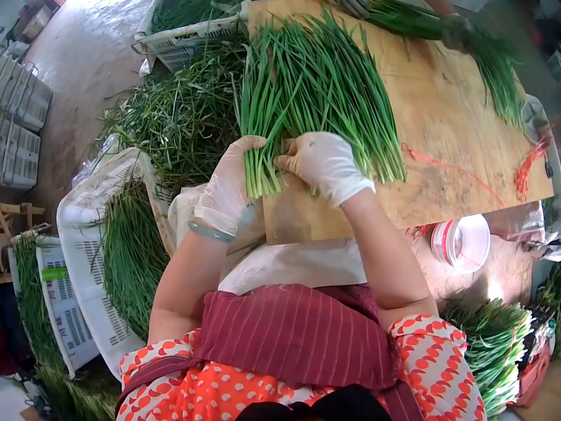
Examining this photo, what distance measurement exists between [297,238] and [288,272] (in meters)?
0.055

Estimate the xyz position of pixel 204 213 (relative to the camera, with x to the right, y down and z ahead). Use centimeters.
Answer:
(-9.8, 0.3, 29.1)

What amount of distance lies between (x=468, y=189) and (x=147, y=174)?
28.96 inches

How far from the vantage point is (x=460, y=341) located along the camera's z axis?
17.0 centimetres

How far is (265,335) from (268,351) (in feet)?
0.056

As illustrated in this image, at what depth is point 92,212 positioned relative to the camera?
686mm

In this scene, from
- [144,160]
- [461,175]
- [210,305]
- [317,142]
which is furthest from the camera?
[144,160]

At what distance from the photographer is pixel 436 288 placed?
2.528 feet

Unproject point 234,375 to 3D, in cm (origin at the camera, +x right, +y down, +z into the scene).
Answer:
(-4.1, 15.0, 17.1)

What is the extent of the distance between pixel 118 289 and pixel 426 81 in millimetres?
1079

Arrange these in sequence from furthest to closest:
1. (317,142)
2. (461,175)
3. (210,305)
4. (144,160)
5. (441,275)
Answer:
1. (441,275)
2. (144,160)
3. (461,175)
4. (317,142)
5. (210,305)

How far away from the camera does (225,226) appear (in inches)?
11.92

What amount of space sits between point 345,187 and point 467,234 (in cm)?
90.1

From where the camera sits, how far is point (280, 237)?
1.200ft

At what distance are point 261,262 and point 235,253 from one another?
0.204ft

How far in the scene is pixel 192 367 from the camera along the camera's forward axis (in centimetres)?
17.9

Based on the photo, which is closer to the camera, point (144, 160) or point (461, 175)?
point (461, 175)

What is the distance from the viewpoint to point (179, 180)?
0.611 metres

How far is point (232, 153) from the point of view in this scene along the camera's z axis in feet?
0.993

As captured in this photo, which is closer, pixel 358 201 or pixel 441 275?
pixel 358 201

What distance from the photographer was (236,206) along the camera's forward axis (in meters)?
0.307

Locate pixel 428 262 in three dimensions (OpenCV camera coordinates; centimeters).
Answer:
(59.3, 20.8, 78.9)
